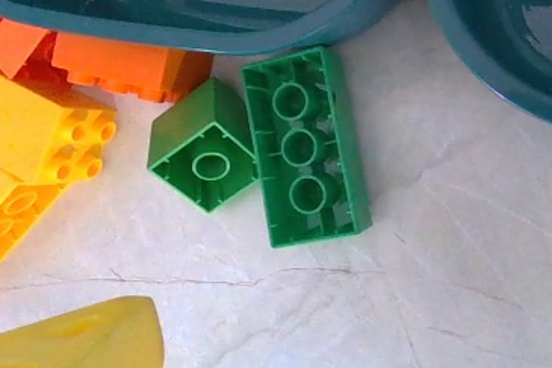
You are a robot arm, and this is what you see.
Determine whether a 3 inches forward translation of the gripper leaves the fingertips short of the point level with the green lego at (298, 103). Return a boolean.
true

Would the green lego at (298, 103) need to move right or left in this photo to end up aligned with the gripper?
right

